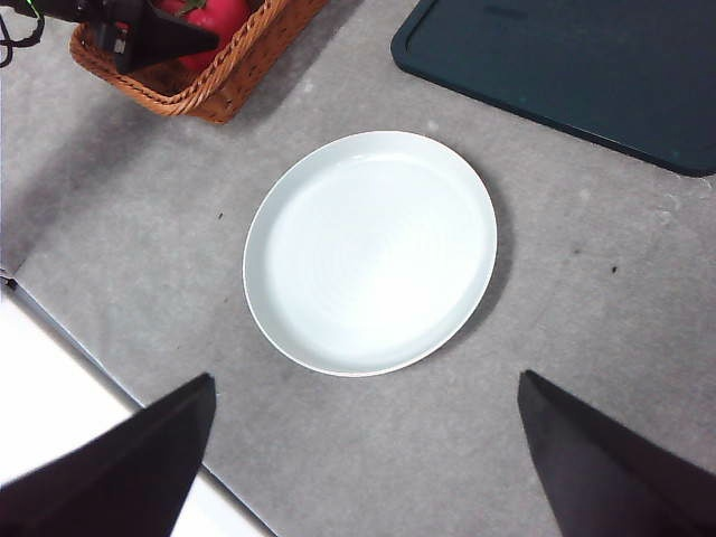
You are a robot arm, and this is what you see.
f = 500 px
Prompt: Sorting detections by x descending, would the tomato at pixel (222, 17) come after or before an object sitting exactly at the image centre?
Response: After.

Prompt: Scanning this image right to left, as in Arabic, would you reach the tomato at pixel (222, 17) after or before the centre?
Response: After.

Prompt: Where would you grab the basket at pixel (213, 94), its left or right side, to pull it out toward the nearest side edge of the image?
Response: Left.

